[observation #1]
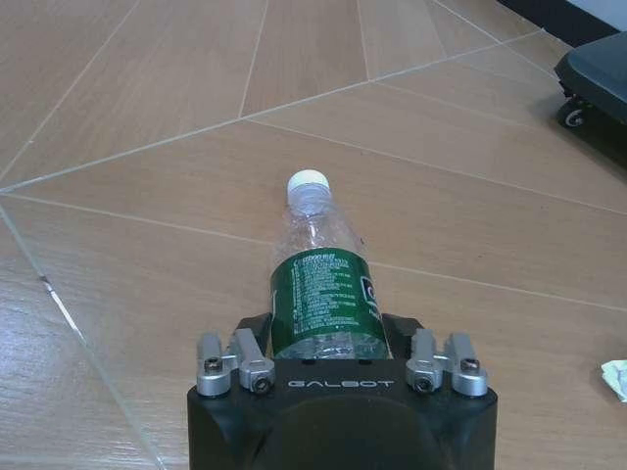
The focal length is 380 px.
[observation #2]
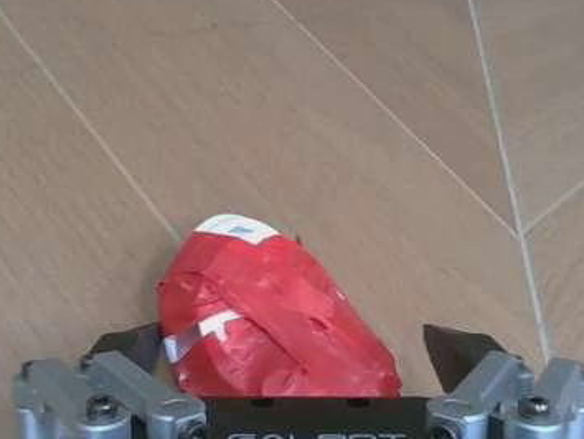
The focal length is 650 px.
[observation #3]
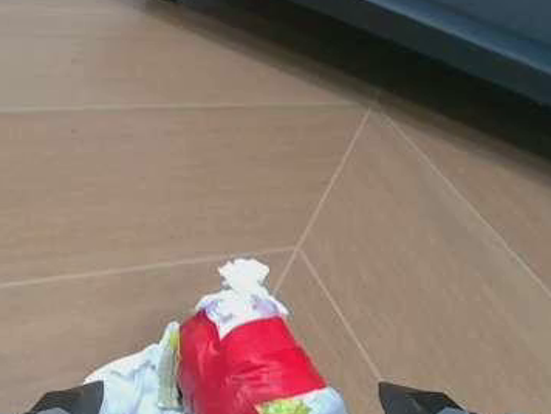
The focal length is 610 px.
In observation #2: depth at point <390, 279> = 27.5 cm
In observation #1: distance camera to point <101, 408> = 19.7 cm
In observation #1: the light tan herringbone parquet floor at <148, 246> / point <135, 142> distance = 10.5 cm
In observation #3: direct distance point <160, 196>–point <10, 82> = 14.8 cm
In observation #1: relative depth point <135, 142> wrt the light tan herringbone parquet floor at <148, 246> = 5.4 cm
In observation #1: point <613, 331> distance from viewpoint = 30.9 cm
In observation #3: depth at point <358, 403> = 27.5 cm
